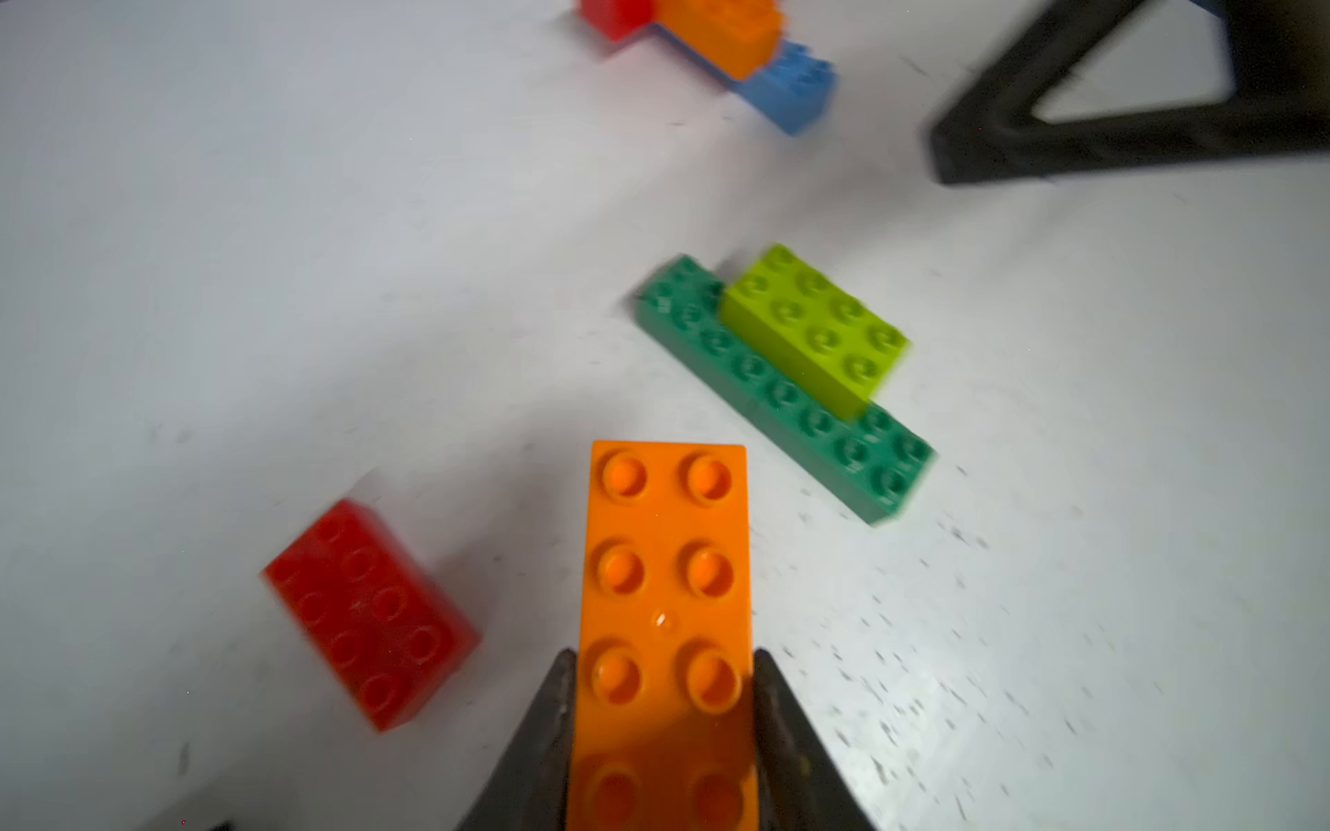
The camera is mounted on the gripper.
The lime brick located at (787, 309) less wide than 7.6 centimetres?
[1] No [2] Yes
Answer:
[2] Yes
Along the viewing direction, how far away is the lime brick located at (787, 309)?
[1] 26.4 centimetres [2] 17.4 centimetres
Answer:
[2] 17.4 centimetres
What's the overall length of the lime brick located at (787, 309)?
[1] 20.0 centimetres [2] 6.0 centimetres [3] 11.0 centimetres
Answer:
[2] 6.0 centimetres
